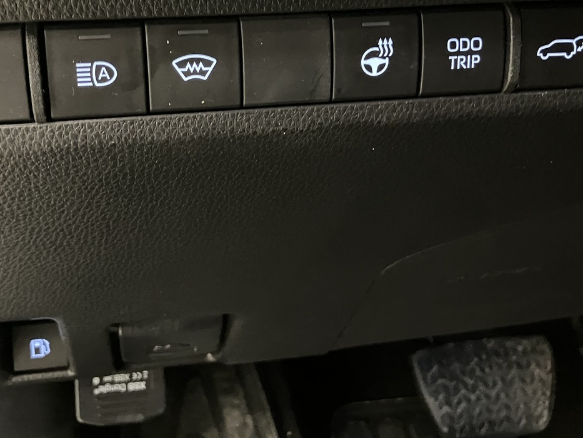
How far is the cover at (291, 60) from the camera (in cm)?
19.0
